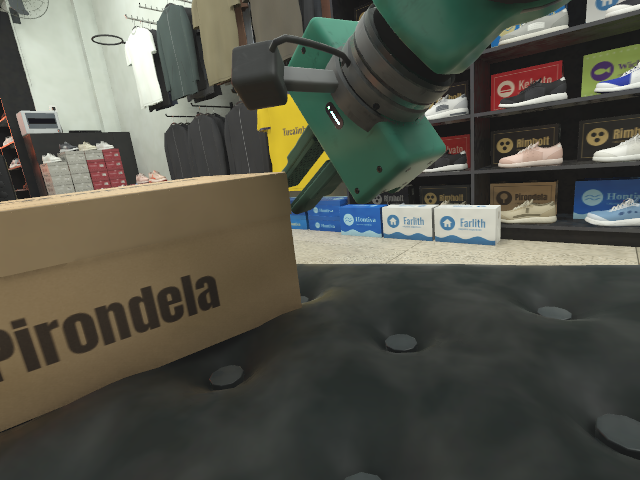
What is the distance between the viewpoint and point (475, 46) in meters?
0.161

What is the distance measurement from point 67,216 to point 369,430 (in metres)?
0.199

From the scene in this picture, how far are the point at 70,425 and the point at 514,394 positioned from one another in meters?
0.233

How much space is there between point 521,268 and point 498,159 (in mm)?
1937

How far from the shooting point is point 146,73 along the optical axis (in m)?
3.378

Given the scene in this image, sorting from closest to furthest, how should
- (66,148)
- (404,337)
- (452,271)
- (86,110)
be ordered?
1. (404,337)
2. (452,271)
3. (66,148)
4. (86,110)

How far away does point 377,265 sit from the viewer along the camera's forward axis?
0.381 m

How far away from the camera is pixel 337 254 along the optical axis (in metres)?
2.002

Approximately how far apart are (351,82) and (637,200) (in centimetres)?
199.7

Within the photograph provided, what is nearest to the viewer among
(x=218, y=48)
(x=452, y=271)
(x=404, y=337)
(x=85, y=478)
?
(x=85, y=478)

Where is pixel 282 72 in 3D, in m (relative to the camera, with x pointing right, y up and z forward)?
(-0.020, 0.088, 0.182)

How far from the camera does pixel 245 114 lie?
283.1 cm

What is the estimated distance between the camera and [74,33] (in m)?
4.743

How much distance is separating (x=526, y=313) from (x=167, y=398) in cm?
24.9

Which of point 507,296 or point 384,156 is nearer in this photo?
point 384,156

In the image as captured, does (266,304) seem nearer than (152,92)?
Yes

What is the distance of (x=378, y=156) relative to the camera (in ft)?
0.679

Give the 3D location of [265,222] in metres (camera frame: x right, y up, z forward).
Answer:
(-0.043, 0.014, 0.270)

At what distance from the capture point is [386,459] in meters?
0.160

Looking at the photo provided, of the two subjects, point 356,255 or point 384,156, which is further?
point 356,255

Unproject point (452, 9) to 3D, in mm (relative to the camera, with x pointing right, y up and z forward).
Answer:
(61, 106, 159)

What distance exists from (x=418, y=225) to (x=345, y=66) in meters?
1.971

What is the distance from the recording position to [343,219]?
242.3 cm
